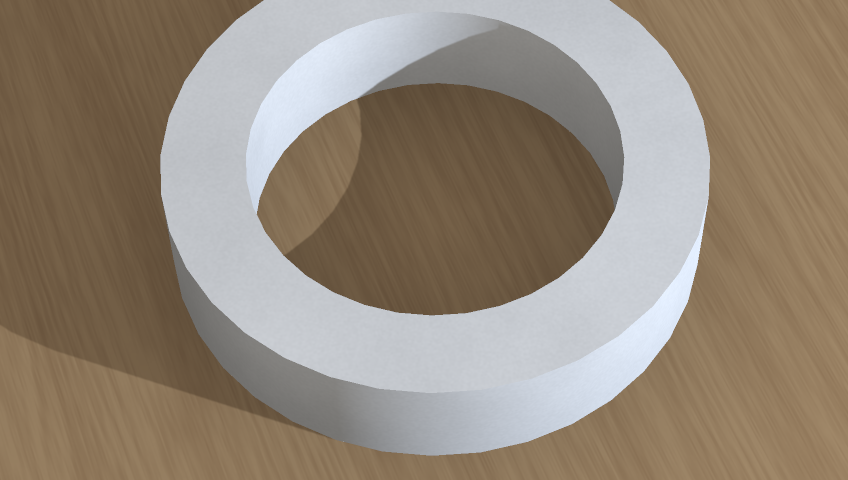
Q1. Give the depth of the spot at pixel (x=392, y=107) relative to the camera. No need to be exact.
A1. That's 470 millimeters.

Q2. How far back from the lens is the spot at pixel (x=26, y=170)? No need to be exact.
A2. It's roughly 462 millimeters from the lens.

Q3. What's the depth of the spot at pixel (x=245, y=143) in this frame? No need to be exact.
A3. Maybe 435 millimeters.

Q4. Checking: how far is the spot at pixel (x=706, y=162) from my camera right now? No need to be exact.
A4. 431 millimeters.

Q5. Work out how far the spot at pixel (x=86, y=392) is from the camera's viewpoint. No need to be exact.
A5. Maybe 430 millimeters.

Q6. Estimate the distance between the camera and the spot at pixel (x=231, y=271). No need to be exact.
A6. Around 417 millimeters.

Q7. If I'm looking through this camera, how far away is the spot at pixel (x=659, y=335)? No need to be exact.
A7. Depth: 427 millimeters.

